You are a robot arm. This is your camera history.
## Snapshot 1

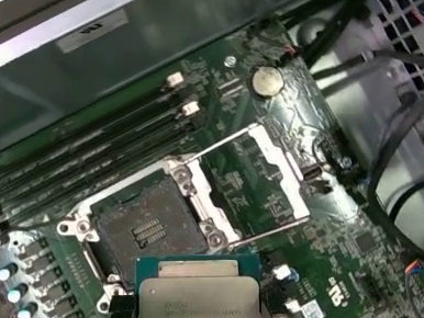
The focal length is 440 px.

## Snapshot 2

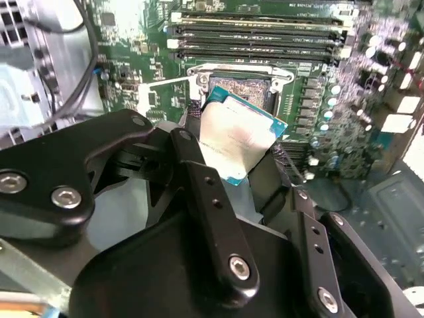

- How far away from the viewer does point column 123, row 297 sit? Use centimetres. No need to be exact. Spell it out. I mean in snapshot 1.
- fifteen centimetres
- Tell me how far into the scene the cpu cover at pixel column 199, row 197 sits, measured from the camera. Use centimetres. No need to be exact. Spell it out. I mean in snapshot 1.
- twenty-seven centimetres
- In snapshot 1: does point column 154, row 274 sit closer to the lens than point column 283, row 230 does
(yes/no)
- yes
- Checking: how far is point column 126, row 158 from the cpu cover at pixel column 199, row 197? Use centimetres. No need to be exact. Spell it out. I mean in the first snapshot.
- five centimetres
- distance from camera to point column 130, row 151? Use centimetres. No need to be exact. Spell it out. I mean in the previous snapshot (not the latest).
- twenty-eight centimetres
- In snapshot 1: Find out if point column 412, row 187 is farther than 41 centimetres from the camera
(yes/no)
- no
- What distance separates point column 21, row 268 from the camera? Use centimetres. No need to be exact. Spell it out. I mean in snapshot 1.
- twenty-seven centimetres
